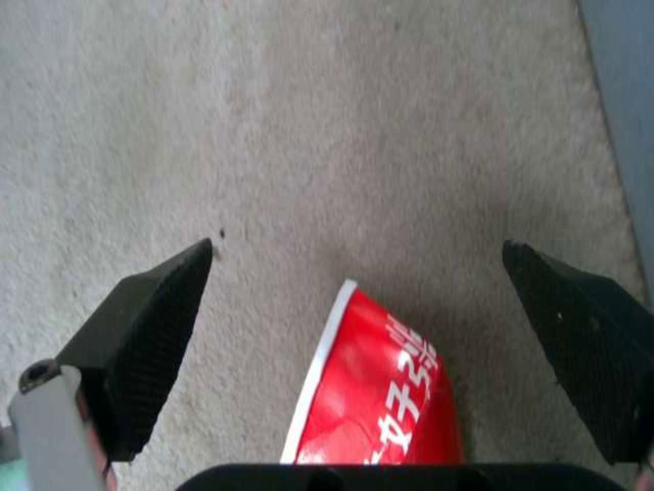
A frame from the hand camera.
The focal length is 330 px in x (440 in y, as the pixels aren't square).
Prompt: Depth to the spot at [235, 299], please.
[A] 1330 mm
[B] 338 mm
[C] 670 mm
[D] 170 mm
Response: D

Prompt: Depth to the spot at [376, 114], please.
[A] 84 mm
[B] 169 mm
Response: B

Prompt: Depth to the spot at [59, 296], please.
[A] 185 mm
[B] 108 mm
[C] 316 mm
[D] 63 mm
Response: A

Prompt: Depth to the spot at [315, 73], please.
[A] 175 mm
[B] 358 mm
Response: A

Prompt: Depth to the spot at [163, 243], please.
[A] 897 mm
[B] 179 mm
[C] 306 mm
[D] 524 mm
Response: B

